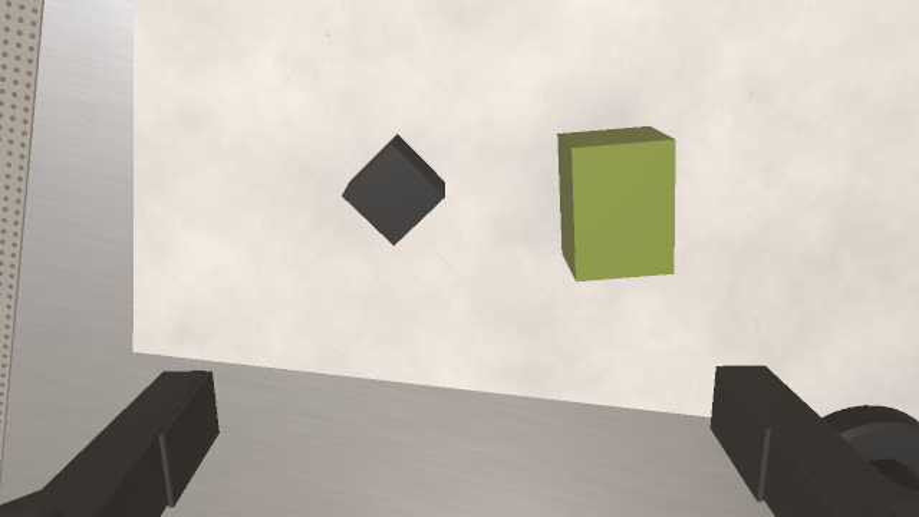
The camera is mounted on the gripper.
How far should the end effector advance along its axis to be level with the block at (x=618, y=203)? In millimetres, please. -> 197 mm
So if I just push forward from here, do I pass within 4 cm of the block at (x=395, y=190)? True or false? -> true
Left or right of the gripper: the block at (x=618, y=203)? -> right
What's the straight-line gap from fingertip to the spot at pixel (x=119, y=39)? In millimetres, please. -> 283 mm
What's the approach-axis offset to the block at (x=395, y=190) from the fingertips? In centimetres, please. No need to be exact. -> 20 cm
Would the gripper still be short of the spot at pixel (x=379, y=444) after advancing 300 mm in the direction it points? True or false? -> false
